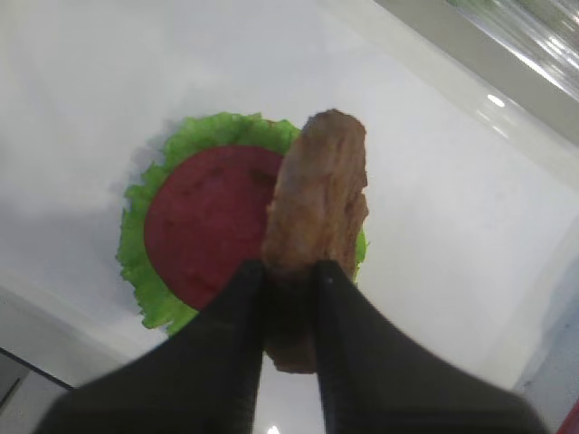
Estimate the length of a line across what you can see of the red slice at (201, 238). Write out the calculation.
Physical size ~ 7.8 cm
Edges: (187, 304), (223, 147)
Apparent size = sqrt((223 - 187)**2 + (304 - 147)**2) = 161 px
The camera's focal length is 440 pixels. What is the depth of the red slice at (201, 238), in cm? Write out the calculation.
Distance = focal length * physical size / apparent size = 440 * 7.8 / 161 = 21.3 cm
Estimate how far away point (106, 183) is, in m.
0.23
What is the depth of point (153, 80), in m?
0.23
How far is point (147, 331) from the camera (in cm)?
23.4
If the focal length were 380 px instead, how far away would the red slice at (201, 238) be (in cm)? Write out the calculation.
Distance = focal length * physical size / apparent size = 380 * 7.8 / 161 = 18.4 cm
